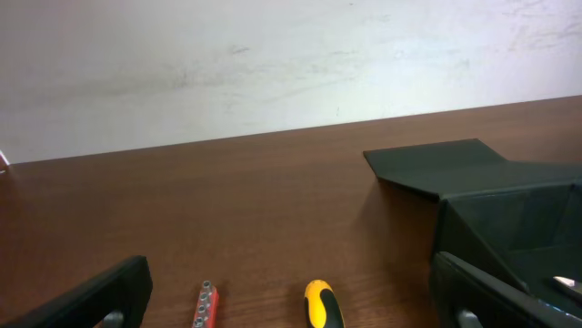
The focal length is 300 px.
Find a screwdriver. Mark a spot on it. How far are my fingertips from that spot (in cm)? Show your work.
Where the fingertips would meet: at (289, 269), depth ≈ 9.5 cm
Screwdriver: at (322, 306), depth ≈ 23.8 cm
Forward = object depth - fingertip depth = 23.8 - 9.5 = 14.3 cm
Right of the fingertips ≈ 2.5 cm
Down from the fingertips ≈ 8.1 cm
Total distance = √(forward² + right² + down²) = √(14.3² + 2.5² + 8.1²) = 16.6 cm
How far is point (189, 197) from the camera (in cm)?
45.3
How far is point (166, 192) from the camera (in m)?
0.47
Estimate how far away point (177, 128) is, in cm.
62.0
